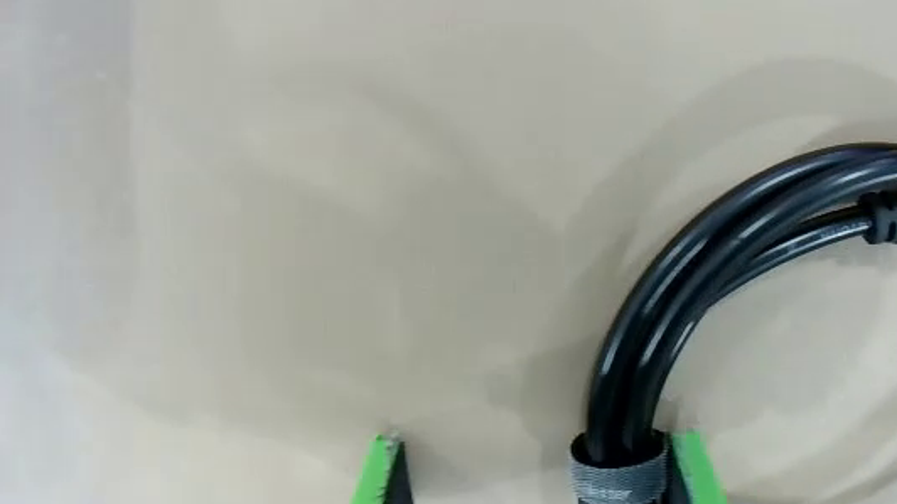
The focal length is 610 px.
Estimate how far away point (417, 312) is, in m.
0.14
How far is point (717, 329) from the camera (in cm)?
13.9
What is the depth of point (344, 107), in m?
0.12
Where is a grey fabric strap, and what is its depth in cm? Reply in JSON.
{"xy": [611, 487], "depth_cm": 13.1}
